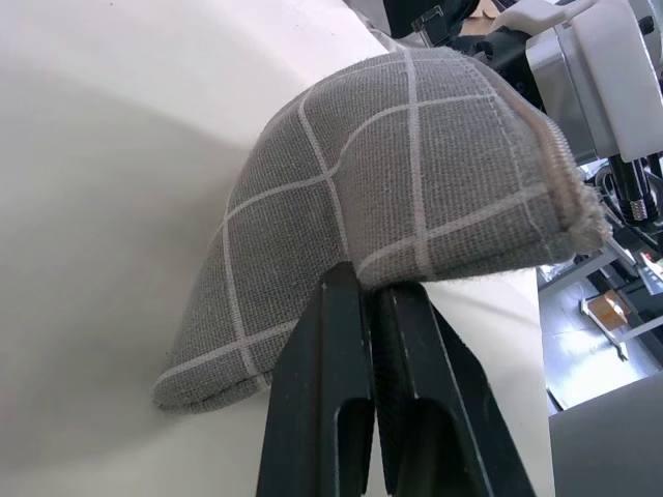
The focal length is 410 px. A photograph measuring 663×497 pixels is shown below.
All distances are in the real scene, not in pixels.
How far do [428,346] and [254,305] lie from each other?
0.054 metres

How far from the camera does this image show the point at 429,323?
0.067 metres

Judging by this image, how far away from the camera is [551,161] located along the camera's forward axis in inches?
2.81

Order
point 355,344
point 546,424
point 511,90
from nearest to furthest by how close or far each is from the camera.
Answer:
point 355,344 < point 511,90 < point 546,424

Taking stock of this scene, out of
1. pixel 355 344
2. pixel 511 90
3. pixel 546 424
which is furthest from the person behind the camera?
pixel 546 424

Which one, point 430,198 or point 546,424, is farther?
point 546,424

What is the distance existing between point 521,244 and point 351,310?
1.25 inches

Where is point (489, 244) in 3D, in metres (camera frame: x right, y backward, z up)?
(0.028, -0.072, 0.001)

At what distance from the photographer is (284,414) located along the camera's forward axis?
0.199 ft

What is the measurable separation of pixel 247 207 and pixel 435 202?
0.205 feet

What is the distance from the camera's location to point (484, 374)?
64mm

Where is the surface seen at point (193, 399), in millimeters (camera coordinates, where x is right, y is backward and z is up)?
(-36, -105, -39)

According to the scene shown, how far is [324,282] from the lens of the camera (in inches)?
3.05

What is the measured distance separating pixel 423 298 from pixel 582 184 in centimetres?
3.3

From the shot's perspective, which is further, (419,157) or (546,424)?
(546,424)

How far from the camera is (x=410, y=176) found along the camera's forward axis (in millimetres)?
84

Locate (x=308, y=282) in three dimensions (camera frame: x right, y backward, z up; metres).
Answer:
(-0.006, -0.105, -0.008)

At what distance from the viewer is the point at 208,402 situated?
0.105m

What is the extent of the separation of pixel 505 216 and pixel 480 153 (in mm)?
16

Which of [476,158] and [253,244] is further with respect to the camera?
[253,244]

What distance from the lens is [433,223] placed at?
76mm

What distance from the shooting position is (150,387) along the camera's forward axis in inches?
4.68

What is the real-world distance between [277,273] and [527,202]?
0.064 m
